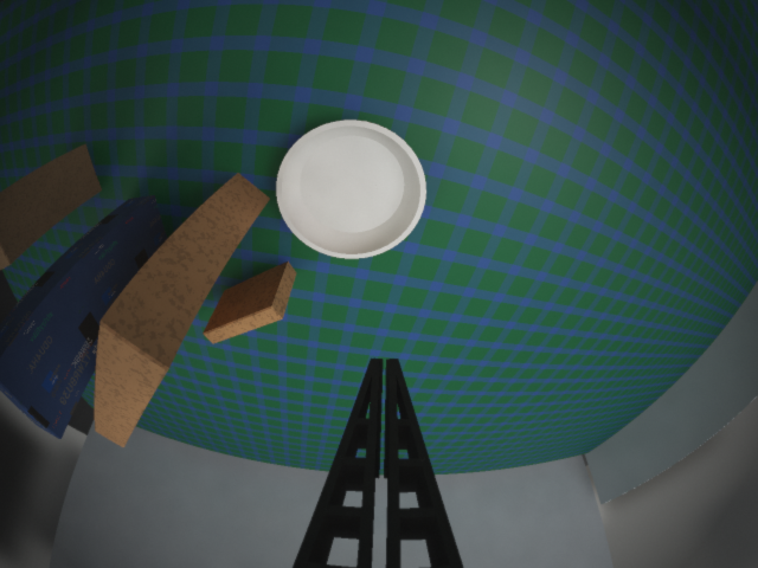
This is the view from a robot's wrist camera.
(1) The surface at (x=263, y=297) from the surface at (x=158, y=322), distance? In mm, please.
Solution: About 91 millimeters.
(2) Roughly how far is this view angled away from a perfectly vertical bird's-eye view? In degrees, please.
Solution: About 38 deg.
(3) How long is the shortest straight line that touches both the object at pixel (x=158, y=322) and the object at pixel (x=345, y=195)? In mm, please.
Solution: About 9 millimeters.
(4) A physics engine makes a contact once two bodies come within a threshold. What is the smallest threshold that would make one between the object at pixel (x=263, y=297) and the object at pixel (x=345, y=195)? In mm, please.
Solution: About 26 millimeters.
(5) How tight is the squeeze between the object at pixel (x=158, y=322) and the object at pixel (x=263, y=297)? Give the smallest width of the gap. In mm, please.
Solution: About 14 millimeters.
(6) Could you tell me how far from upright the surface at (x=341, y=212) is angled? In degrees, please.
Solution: About 90 deg.
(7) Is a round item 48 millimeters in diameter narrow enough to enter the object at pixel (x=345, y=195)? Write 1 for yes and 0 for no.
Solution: 1
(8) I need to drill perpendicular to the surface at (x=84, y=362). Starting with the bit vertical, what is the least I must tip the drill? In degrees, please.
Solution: About 90 deg.
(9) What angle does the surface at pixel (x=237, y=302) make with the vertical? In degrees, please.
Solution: About 0 deg.
